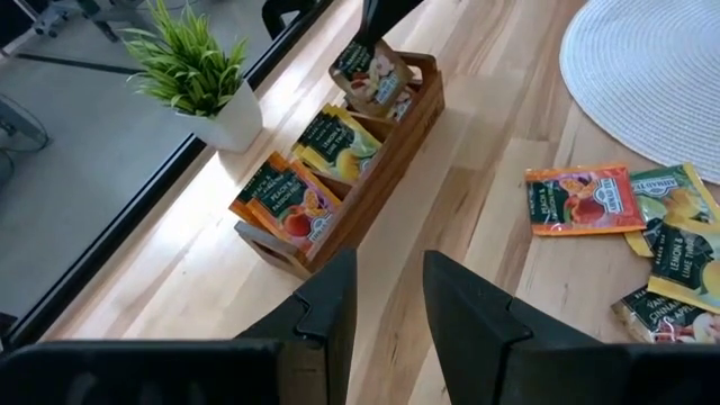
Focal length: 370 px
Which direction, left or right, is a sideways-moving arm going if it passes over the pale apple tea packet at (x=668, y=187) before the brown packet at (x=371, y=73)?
Left.
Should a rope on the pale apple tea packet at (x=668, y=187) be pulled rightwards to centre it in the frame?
No.
